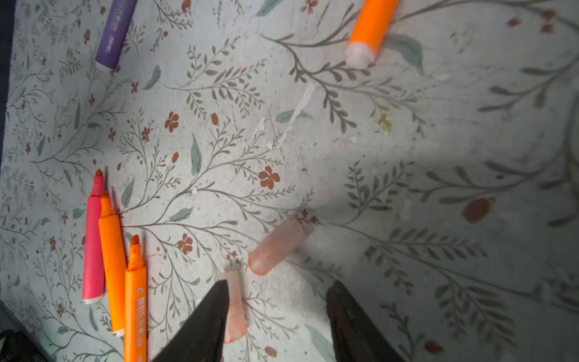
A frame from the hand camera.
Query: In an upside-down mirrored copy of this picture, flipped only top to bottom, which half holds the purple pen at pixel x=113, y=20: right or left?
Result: left
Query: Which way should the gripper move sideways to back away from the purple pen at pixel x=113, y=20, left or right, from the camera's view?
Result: right
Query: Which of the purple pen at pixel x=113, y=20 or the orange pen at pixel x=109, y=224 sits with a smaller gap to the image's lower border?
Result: the orange pen
